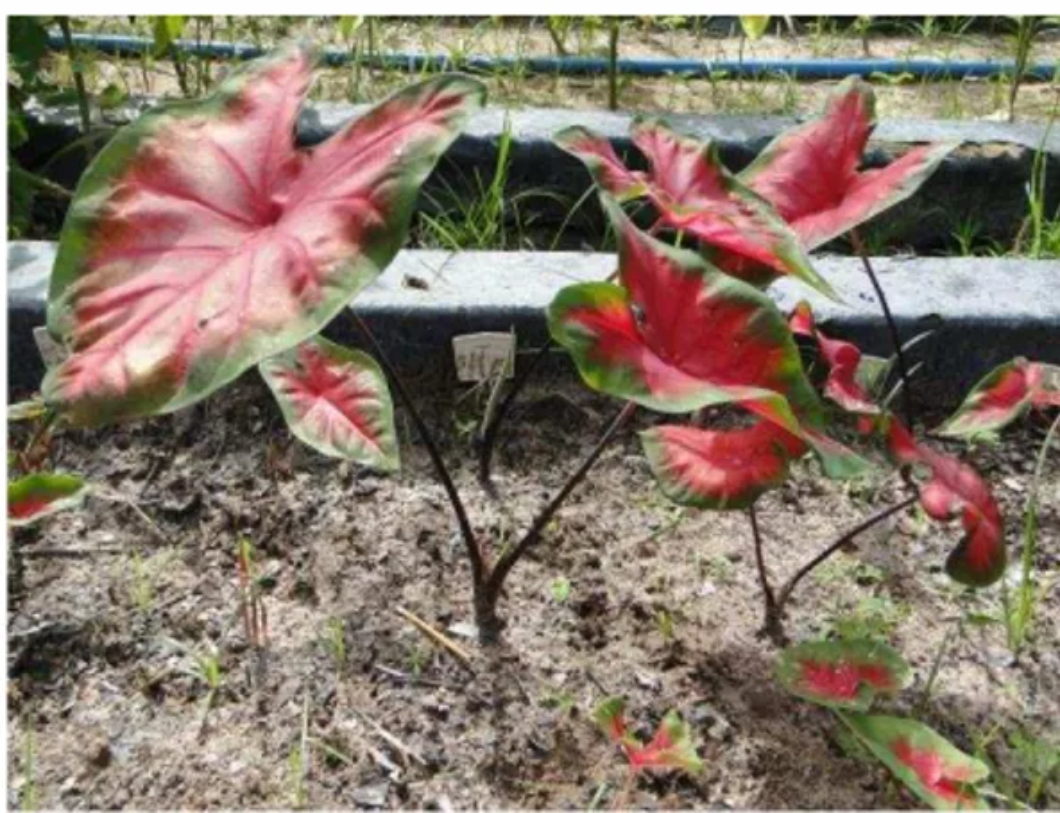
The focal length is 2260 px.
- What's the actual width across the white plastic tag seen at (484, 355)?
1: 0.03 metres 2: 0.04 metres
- 2: 0.04 metres
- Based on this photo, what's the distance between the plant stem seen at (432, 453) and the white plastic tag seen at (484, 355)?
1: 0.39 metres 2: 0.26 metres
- 2: 0.26 metres
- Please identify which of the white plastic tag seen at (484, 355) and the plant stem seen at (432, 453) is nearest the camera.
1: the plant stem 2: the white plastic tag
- 1: the plant stem
